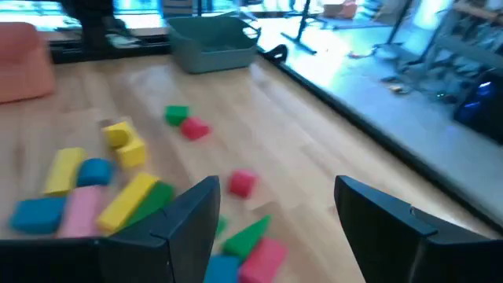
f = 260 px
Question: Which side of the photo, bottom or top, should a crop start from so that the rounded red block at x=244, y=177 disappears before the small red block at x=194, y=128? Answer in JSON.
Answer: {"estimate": "bottom"}

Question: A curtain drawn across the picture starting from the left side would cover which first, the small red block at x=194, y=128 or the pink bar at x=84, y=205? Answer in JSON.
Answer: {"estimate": "the pink bar"}

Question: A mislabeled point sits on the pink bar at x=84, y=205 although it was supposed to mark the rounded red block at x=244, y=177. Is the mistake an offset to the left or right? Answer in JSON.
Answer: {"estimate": "left"}

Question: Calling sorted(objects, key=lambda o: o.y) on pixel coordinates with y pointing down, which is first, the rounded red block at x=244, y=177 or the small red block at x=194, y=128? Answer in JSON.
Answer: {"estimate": "the small red block"}

